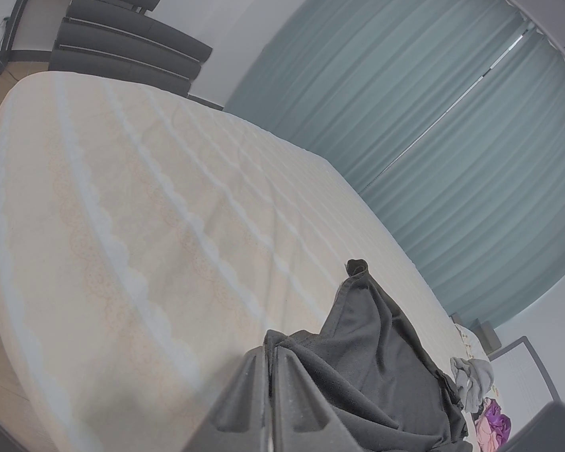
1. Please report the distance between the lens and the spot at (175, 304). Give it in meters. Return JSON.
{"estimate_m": 0.12}
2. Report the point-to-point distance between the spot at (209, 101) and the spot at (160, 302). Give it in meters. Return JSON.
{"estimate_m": 2.34}
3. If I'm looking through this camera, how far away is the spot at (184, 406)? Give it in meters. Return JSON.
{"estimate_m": 0.08}
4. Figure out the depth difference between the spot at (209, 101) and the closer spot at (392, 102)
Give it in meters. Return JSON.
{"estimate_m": 0.57}
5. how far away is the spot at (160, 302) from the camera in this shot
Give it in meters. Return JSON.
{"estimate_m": 0.12}
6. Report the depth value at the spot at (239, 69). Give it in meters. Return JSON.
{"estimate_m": 1.77}
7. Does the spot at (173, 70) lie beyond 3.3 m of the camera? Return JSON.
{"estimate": false}
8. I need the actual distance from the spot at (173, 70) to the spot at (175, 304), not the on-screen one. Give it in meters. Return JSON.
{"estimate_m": 2.02}
